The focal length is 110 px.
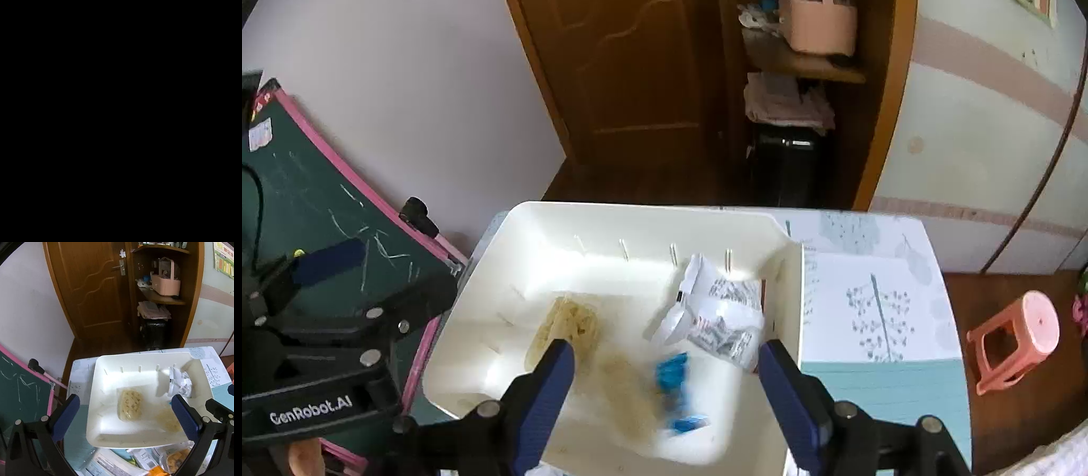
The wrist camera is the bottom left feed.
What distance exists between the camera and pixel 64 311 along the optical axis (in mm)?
1223

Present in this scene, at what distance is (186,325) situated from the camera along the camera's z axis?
2.319ft

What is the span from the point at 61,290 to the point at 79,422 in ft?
4.452

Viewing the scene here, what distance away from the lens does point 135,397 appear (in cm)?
28.8

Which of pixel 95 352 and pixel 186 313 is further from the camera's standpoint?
pixel 95 352

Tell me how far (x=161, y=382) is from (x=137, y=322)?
1.178 metres

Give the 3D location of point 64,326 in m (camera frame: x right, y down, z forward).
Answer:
(-0.675, -0.414, 1.256)

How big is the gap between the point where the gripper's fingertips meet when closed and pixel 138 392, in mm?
186

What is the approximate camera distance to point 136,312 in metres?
1.272

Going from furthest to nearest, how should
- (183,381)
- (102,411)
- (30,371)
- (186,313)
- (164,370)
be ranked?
(186,313) → (30,371) → (164,370) → (102,411) → (183,381)

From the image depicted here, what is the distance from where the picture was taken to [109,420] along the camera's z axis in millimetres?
279

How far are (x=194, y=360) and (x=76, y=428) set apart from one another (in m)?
0.424

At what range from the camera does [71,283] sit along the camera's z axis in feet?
3.179

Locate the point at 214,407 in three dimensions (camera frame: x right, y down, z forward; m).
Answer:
(0.120, 0.059, 0.086)

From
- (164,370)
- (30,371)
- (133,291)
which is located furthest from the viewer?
(133,291)

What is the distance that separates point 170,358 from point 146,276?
41.32 inches

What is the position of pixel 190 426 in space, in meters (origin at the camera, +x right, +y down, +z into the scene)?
(0.055, 0.050, 0.057)

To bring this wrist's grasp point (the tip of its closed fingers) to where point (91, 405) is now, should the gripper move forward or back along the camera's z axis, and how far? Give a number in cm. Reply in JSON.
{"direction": "forward", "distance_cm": 10.7}

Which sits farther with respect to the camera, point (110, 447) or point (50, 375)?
point (50, 375)

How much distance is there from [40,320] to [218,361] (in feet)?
4.267

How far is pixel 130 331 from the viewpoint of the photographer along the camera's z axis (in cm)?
152.7

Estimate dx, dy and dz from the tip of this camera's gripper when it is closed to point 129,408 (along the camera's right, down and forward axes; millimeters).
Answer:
(25, 89, 142)

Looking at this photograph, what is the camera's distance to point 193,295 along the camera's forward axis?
51.0 centimetres

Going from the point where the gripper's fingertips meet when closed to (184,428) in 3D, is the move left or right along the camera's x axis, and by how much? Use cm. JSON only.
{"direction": "right", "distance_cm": 4.7}

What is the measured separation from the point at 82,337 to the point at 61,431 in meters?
1.660

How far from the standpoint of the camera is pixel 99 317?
1362 mm

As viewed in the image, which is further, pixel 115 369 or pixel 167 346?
pixel 167 346
